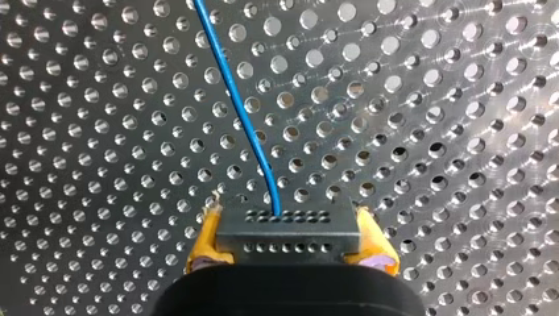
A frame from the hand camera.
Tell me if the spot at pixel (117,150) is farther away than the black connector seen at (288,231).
yes
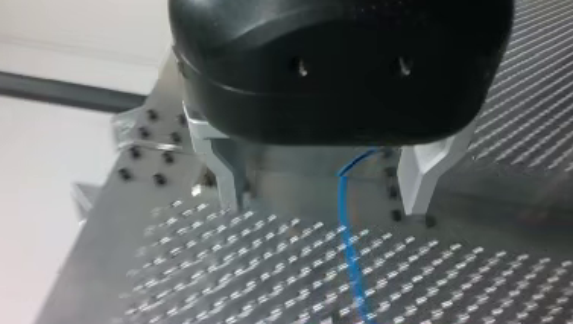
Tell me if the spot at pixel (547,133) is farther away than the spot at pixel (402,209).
yes
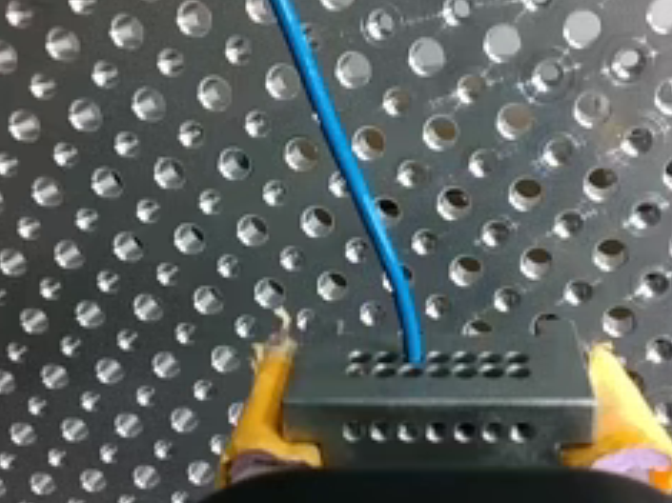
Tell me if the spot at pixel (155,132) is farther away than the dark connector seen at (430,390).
yes
